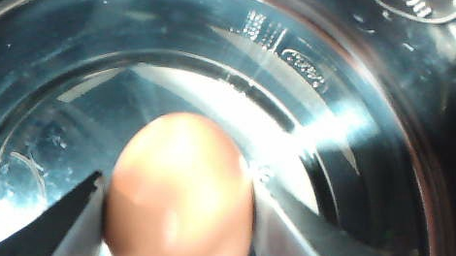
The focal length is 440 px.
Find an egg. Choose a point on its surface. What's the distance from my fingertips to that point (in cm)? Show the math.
Where the fingertips would meet: pixel (183, 181), depth ≈ 13.4 cm
Egg: pixel (179, 200), depth ≈ 11.3 cm
Forward = object depth − fingertip depth = 11.3 − 13.4 = -2.1 cm
Right of the fingertips ≈ -0.1 cm
Down from the fingertips ≈ 0.1 cm
Total distance = √(forward² + right² + down²) = √((-2.1)² + (-0.1)² + 0.1²) = 2.1 cm
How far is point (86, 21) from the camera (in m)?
0.147
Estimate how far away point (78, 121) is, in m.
0.161
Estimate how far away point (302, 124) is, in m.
0.155
